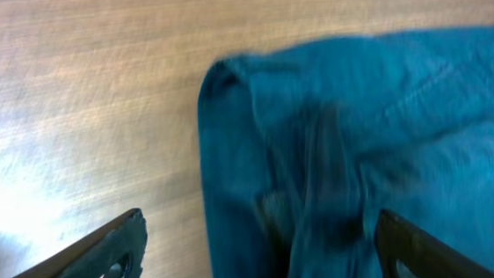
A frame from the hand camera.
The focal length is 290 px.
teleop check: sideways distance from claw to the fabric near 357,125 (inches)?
2.6 inches right

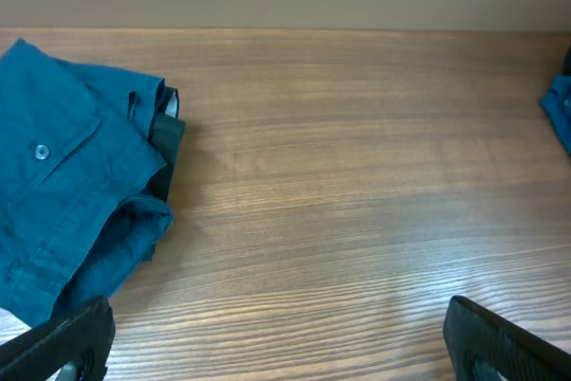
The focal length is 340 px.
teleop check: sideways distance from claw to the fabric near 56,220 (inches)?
8.9 inches left

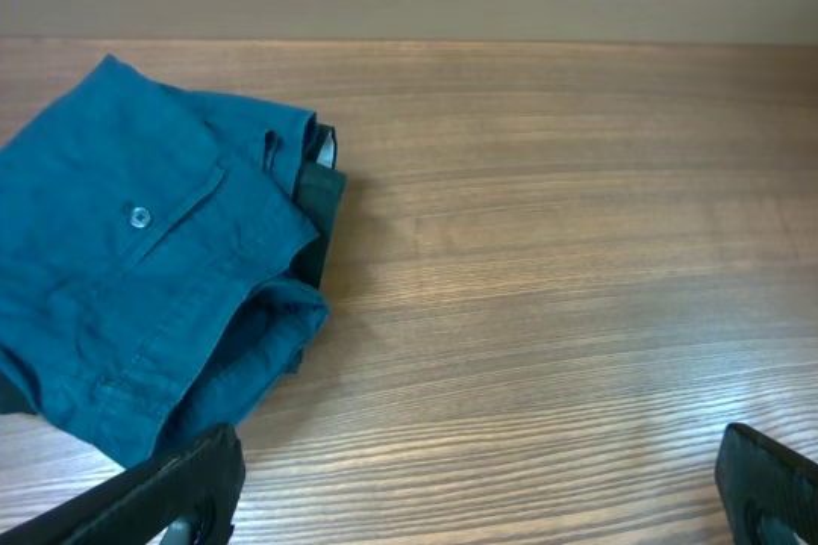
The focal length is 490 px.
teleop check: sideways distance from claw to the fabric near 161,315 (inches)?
8.9 inches left

